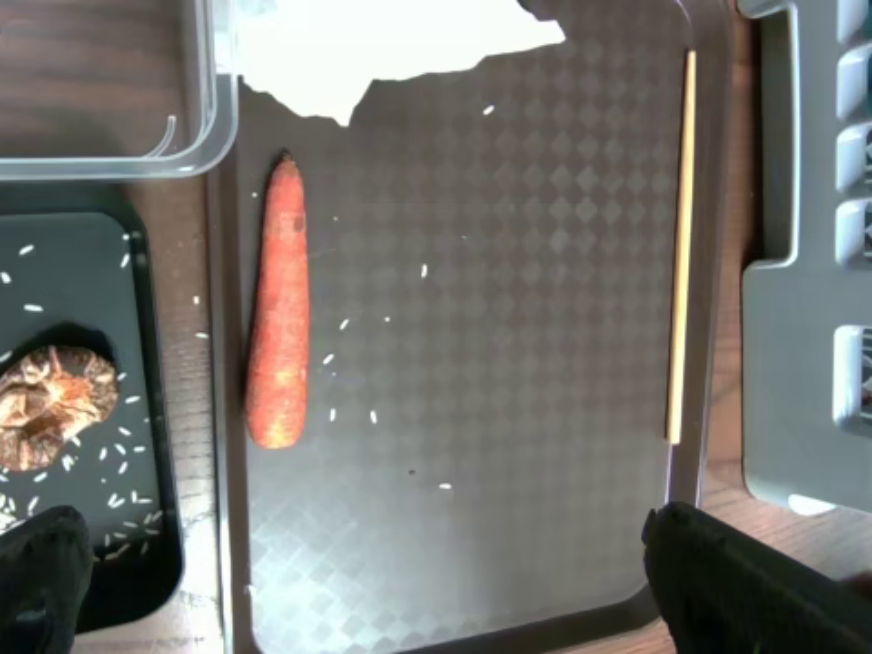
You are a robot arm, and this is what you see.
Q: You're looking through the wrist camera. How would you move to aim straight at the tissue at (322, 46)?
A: Left: 2.2 cm, up: 7.0 cm
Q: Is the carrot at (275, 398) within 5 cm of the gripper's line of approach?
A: Nope
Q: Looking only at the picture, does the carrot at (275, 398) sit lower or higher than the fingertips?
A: Higher
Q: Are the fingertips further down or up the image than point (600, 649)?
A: Up
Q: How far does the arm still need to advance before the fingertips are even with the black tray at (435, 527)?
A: 18.2 cm
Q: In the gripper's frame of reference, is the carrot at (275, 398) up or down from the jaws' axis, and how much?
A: Down: 7.9 cm
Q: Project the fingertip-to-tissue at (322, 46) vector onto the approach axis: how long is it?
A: 21.4 cm
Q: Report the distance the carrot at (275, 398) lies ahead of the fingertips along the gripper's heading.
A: 16.2 cm
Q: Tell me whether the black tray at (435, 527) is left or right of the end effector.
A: Right
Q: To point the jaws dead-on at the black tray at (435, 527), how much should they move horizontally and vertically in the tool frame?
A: Right: 3.6 cm, down: 17.8 cm
